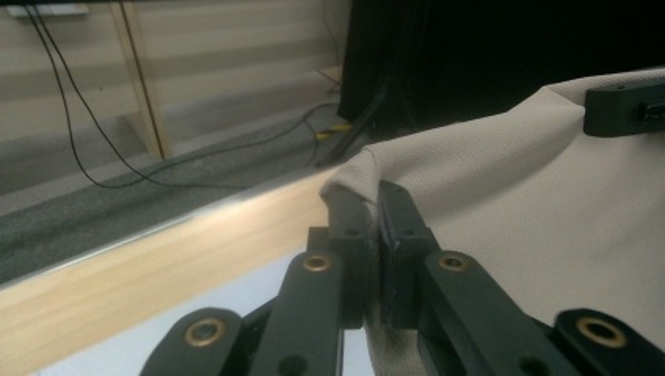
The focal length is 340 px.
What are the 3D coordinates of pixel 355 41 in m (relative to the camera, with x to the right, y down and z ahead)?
(0.092, -0.603, 1.394)

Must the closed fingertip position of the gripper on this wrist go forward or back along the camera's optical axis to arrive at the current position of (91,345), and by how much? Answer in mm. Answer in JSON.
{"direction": "forward", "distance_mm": 124}

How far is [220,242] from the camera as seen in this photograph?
342 millimetres

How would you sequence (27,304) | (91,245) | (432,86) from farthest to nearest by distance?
1. (432,86)
2. (91,245)
3. (27,304)

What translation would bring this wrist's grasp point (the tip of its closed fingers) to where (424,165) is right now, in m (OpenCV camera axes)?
(0.023, -0.016, 0.010)

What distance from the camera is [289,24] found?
1.483 m

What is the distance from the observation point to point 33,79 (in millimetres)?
993

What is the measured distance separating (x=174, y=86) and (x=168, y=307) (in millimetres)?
1215

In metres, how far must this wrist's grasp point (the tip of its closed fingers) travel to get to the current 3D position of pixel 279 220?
0.271

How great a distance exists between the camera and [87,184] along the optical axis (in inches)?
50.34

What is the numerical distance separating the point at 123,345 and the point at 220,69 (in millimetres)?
1327

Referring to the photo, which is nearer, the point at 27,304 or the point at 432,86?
the point at 27,304

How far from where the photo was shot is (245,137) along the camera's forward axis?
1642mm

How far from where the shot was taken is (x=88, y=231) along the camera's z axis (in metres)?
1.121

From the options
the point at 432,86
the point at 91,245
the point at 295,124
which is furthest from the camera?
the point at 295,124

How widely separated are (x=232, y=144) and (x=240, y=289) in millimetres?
1382

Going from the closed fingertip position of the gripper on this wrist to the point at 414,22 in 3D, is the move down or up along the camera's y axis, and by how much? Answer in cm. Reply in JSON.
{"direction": "up", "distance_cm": 62.3}

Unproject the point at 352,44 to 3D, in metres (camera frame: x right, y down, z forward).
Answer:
(0.080, -0.597, 1.410)

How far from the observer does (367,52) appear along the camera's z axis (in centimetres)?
141.0

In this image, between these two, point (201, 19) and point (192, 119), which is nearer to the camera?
point (201, 19)

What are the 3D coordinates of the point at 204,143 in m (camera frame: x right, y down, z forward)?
(-0.588, -0.207, 1.559)

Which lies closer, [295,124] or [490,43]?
[490,43]

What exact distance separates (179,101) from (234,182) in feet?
1.263

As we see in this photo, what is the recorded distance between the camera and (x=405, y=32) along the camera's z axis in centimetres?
127.9

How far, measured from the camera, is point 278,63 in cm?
155.5

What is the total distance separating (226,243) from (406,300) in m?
0.294

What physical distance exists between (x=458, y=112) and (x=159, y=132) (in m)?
1.192
